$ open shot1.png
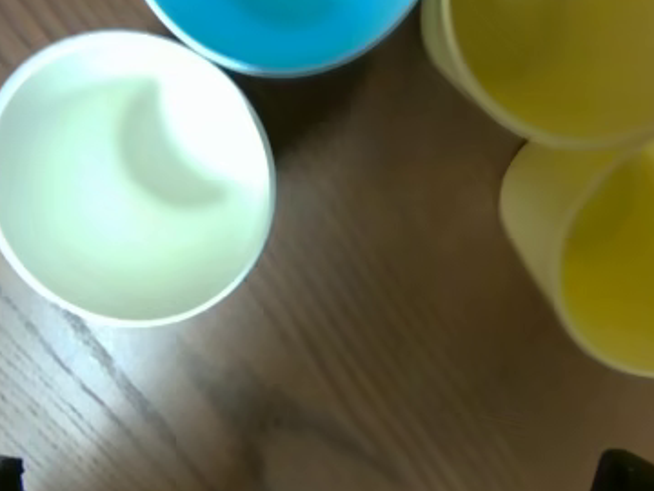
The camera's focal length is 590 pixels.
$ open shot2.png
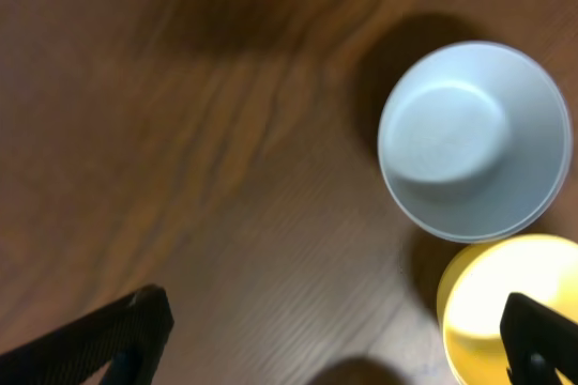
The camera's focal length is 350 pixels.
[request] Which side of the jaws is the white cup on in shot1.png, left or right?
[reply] left
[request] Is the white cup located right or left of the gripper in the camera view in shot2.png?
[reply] right
